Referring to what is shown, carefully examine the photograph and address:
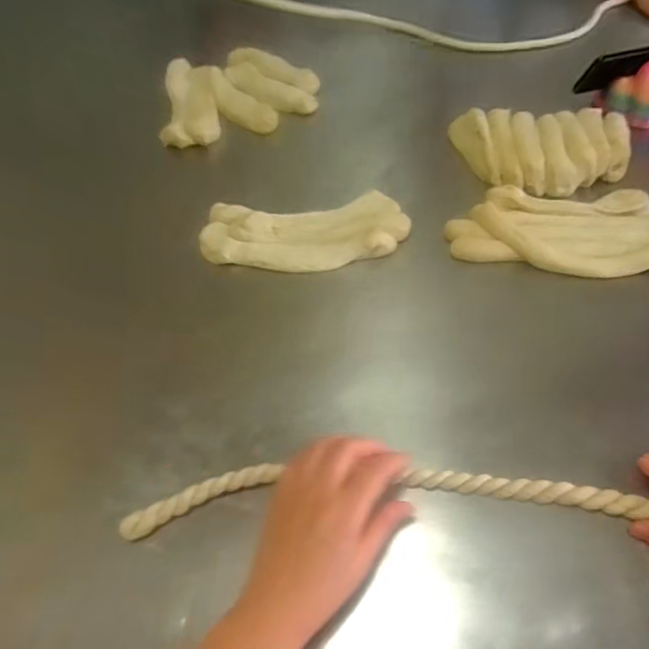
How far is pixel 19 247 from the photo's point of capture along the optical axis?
3.673 ft

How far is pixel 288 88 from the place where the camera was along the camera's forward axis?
0.766 m

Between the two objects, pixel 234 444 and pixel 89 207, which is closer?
pixel 234 444

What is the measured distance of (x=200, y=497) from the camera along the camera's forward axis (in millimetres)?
421

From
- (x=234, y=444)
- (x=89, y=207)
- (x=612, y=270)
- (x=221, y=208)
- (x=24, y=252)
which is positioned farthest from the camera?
(x=89, y=207)

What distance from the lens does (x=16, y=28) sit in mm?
1150

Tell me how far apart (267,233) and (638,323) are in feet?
1.234

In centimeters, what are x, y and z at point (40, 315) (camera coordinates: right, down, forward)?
(-51.2, -0.5, 113.8)

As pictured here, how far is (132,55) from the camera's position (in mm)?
1351

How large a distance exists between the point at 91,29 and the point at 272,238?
0.924 m

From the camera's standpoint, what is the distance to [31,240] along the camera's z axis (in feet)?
3.767

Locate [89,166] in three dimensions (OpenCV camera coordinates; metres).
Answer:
(-0.463, -0.310, 1.284)

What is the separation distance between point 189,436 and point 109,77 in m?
1.086

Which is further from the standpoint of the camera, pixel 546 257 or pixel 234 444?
pixel 546 257

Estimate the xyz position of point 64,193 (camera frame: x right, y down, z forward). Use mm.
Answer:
(-494, -244, 1231)

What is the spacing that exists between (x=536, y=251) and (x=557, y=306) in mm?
63

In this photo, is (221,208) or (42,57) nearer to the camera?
(221,208)

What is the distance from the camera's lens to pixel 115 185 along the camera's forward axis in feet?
4.331

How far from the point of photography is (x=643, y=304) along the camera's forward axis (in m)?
0.497

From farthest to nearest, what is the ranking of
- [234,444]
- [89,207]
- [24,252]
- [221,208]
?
1. [89,207]
2. [24,252]
3. [221,208]
4. [234,444]

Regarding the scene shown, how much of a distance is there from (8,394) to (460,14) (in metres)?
1.105

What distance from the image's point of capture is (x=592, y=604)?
0.336m

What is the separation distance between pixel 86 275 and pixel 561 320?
3.389 ft
